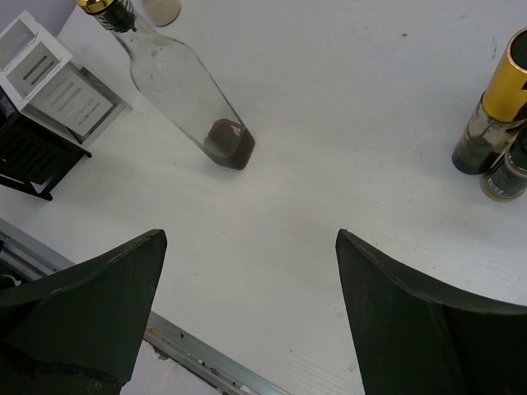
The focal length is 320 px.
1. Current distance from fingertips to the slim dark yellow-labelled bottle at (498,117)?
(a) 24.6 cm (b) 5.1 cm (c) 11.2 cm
a
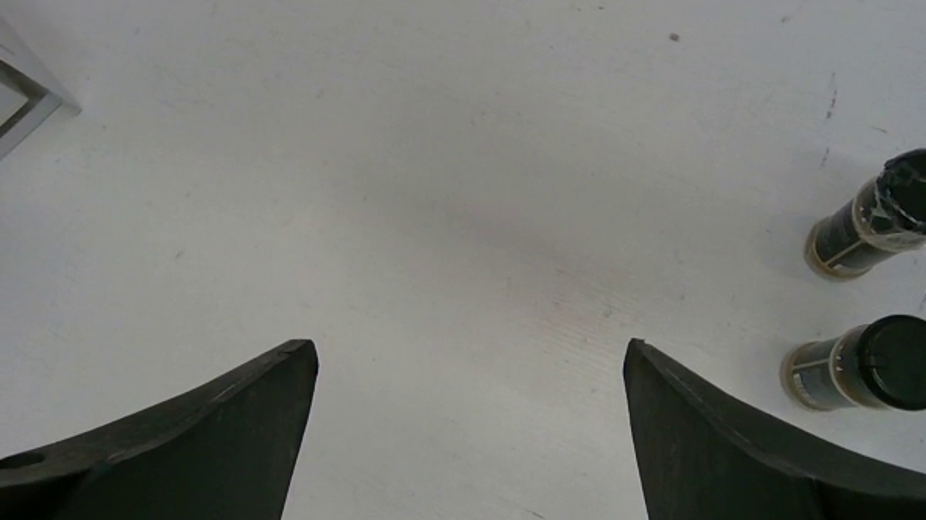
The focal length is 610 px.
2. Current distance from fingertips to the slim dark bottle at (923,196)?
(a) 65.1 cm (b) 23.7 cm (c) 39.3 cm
b
